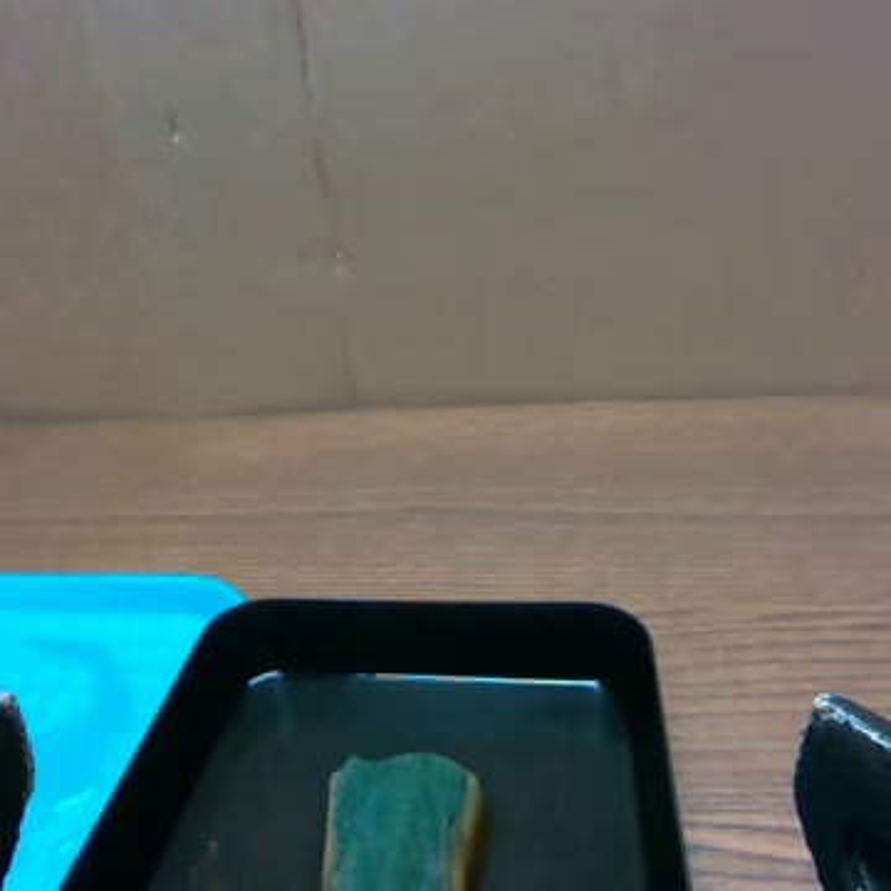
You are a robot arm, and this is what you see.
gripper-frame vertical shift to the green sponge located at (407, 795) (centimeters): down: 14.7
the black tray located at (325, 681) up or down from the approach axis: down
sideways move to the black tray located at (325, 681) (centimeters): left: 3.9
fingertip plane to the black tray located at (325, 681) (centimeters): 21.4
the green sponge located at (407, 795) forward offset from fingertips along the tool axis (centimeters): 12.3
